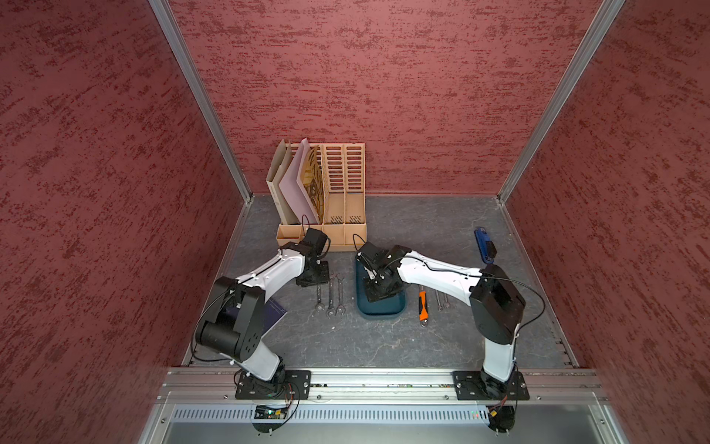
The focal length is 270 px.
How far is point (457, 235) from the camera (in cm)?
110.2
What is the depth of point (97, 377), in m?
0.568
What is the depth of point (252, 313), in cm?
45.2
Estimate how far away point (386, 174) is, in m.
1.179
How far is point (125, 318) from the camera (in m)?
0.631
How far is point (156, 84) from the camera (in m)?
0.730
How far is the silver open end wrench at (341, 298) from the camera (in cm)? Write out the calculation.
Opposite edges: (341, 281), (341, 314)
True size ≈ 11.2 cm
Apparent size = 314 − 281 = 33 px
Depth = focal length × true size / apparent size = 270 × 11.2 / 33 = 91.6 cm
